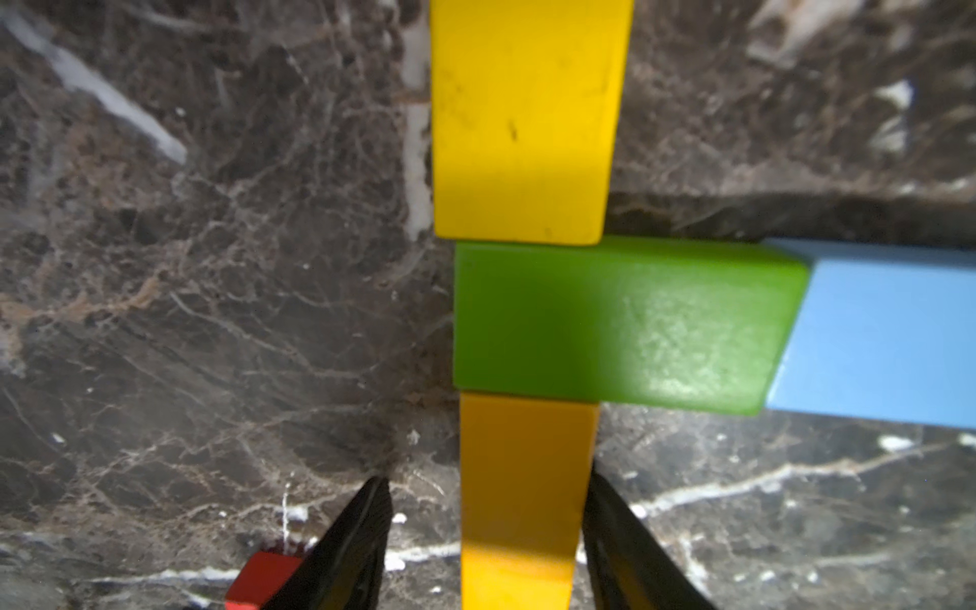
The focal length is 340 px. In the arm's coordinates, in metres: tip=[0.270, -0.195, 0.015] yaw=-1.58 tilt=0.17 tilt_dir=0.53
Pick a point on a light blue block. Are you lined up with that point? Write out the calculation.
Light blue block: at (879, 357)
Where the gripper would land: (480, 489)
Gap right in the image ≈ 0.072 m
Gap up in the image ≈ 0.050 m
Image right, in the arm's axes = (cos(yaw), sin(yaw)) = (cos(-1.58), sin(-1.58)) = (-0.009, -1.000)
Image up, in the arm's axes = (-sin(yaw), cos(yaw)) = (1.000, -0.009)
Move = gap right · image right + gap up · image up = 0.072 · (-0.009, -1.000) + 0.050 · (1.000, -0.009) = (0.049, -0.072) m
Target = tip + move = (0.270, -0.195) + (0.049, -0.072) = (0.319, -0.267) m
Length of the move = √(0.049² + (-0.072)²) = 0.087 m
Lined up (within 0.02 m)? 0.087 ≥ 0.02, so no
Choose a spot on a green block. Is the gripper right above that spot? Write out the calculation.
Green block: at (659, 323)
Where the gripper would land: (480, 489)
Gap right in the image ≈ 0.034 m
Gap up in the image ≈ 0.054 m
Image right, in the arm's axes = (cos(yaw), sin(yaw)) = (cos(-1.58), sin(-1.58)) = (-0.009, -1.000)
Image up, in the arm's axes = (-sin(yaw), cos(yaw)) = (1.000, -0.009)
Move = gap right · image right + gap up · image up = 0.034 · (-0.009, -1.000) + 0.054 · (1.000, -0.009) = (0.054, -0.034) m
Target = tip + move = (0.270, -0.195) + (0.054, -0.034) = (0.324, -0.229) m
Length of the move = √(0.054² + (-0.034)²) = 0.064 m
Lined up (within 0.02 m)? 0.064 ≥ 0.02, so no
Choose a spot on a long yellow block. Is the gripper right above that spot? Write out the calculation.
Long yellow block: at (526, 62)
Where the gripper would land: (480, 489)
Gap right in the image ≈ 0.008 m
Gap up in the image ≈ 0.093 m
Image right, in the arm's axes = (cos(yaw), sin(yaw)) = (cos(-1.58), sin(-1.58)) = (-0.009, -1.000)
Image up, in the arm's axes = (-sin(yaw), cos(yaw)) = (1.000, -0.009)
Move = gap right · image right + gap up · image up = 0.008 · (-0.009, -1.000) + 0.093 · (1.000, -0.009) = (0.093, -0.009) m
Target = tip + move = (0.270, -0.195) + (0.093, -0.009) = (0.363, -0.204) m
Length of the move = √(0.093² + (-0.009)²) = 0.093 m
Lined up (within 0.02 m)? 0.093 ≥ 0.02, so no
